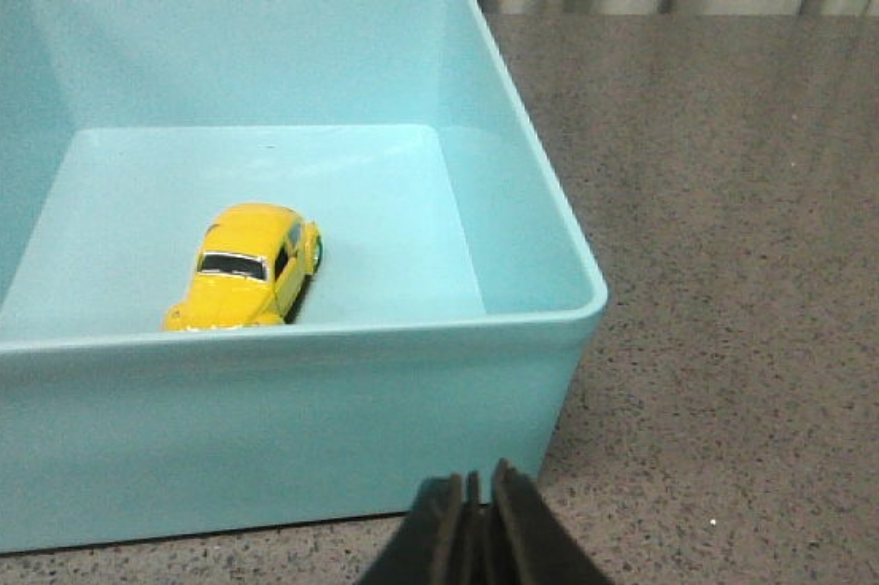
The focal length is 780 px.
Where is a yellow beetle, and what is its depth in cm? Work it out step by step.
Position in the image: (259, 253)
Opposite edges: (197, 254), (294, 302)
Span in the image = sqrt((294 - 197)**2 + (302 - 254)**2) = 108 px
Actual span ~ 4.5 cm
Depth = focal length * actual span / span in the image = 780 * 4.5 / 108 = 32.5 cm
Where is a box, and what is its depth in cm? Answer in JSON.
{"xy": [121, 120], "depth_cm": 47.2}
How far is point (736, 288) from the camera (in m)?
0.41
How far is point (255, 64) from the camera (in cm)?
46.1
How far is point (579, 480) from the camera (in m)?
0.31
